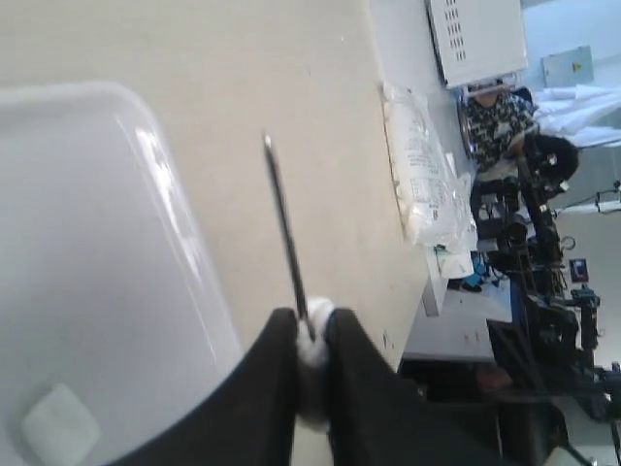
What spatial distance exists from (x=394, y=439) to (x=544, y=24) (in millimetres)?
5398

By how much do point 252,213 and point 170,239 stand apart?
10.3 cm

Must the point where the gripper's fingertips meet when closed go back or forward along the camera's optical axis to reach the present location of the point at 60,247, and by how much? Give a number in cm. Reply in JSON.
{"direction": "forward", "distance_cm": 9.6}

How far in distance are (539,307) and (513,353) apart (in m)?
0.243

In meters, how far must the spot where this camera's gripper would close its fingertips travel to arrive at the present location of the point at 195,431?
0.056

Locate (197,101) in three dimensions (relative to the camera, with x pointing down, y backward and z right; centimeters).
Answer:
(-7.6, -33.4, -7.8)

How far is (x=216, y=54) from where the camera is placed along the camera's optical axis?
0.367 m

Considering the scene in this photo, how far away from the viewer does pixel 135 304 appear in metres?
0.247

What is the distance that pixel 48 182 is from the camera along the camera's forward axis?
0.709 ft

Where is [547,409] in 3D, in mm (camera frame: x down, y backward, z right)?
(198, -482, 238)

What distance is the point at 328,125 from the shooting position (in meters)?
0.557

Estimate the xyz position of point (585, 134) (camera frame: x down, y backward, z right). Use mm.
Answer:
(-563, -3571, 2045)

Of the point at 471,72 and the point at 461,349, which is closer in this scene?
the point at 471,72

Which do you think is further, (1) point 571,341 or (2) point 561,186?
(1) point 571,341

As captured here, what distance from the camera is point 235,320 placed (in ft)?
1.070

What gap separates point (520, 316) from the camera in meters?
1.636

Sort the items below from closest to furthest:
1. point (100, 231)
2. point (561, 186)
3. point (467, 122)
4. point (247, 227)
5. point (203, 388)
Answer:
point (100, 231) < point (203, 388) < point (247, 227) < point (561, 186) < point (467, 122)

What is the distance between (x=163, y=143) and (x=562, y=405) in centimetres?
46.3

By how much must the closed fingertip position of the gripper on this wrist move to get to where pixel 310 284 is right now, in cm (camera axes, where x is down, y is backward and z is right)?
(3.7, -32.0, 0.0)

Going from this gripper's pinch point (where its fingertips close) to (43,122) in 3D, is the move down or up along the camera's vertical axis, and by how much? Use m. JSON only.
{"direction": "up", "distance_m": 0.072}

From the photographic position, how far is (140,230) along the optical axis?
0.847 ft

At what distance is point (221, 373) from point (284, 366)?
224mm

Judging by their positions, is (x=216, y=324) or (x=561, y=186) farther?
(x=561, y=186)

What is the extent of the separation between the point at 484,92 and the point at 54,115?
6.095 feet

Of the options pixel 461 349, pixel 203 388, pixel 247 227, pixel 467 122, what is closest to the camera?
pixel 203 388

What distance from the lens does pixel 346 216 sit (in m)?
0.558

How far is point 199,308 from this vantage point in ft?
0.938
